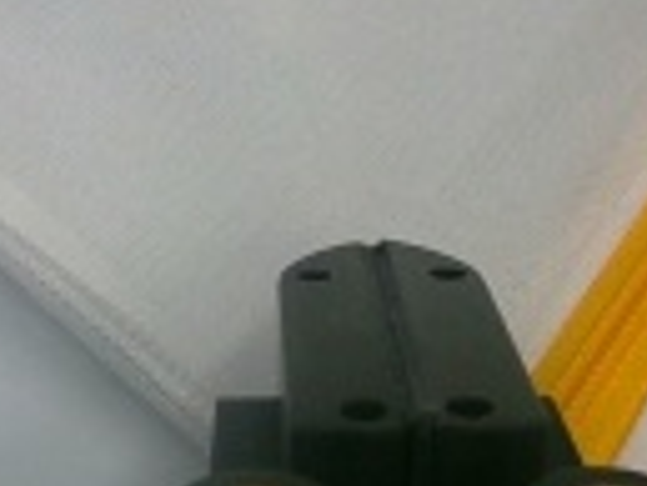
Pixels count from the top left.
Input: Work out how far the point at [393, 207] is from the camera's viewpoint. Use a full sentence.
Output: The depth at the point at [393, 207] is 11.8cm.
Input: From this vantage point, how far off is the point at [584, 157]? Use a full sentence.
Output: The camera is separated from the point at [584, 157] by 12.5cm.
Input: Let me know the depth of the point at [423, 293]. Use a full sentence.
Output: Relative to the camera, the point at [423, 293] sits at a depth of 9.7cm.
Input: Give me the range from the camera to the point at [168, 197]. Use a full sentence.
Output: In camera coordinates, the point at [168, 197] has a depth of 11.5cm.
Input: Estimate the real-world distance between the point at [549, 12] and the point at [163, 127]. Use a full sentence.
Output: Measured point to point, the point at [549, 12] and the point at [163, 127] are 5.2cm apart.
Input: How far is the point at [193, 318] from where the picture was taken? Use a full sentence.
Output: The estimated depth of the point at [193, 318] from the camera is 10.6cm.
